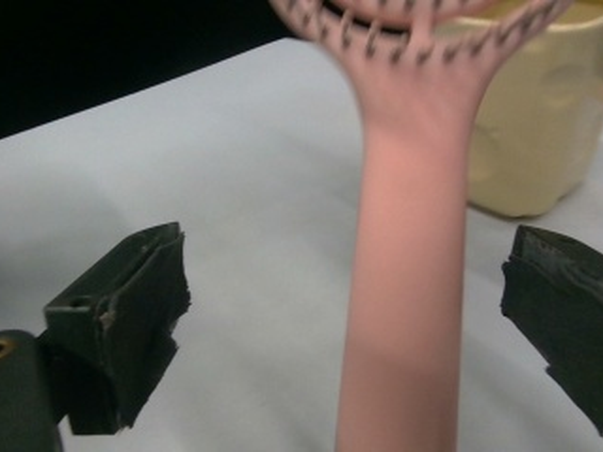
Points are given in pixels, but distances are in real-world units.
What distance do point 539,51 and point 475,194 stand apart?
8.8cm

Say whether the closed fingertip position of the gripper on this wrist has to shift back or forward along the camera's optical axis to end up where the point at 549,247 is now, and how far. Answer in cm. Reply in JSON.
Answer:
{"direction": "back", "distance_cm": 3.3}

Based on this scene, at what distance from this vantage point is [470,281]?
8.34 inches

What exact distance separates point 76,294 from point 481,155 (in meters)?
0.22

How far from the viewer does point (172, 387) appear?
187 millimetres

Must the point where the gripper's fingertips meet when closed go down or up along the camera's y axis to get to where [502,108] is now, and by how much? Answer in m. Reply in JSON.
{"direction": "up", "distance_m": 0.066}

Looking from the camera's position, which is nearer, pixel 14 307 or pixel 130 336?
pixel 130 336

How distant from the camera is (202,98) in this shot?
0.47 m

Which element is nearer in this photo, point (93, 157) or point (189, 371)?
point (189, 371)

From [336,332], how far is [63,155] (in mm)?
347

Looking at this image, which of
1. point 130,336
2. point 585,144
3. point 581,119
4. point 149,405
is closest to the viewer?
point 130,336

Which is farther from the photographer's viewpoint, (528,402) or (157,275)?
(528,402)

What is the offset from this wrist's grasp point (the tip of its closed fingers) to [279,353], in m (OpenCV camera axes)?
(-0.019, 0.054, 0.081)

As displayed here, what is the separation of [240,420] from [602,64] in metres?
0.23

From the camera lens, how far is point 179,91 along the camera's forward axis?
1.642 ft

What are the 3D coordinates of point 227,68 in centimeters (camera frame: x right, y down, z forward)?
(-9.9, -21.0, 54.7)

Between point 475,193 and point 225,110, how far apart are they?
28.6 centimetres

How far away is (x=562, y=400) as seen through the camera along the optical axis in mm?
159

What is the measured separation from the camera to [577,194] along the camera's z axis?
0.831 ft

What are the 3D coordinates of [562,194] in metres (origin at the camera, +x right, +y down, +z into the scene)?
(0.154, -0.018, 0.239)

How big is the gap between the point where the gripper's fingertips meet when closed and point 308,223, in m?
0.15

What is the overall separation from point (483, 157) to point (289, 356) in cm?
15.0

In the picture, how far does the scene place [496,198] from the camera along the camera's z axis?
23.5 centimetres

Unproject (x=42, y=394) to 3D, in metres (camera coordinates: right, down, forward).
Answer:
(-0.033, 0.022, 0.052)

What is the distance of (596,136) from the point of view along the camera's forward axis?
0.770 ft

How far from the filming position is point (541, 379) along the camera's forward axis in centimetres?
16.6

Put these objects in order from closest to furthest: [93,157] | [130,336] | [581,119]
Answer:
1. [130,336]
2. [581,119]
3. [93,157]
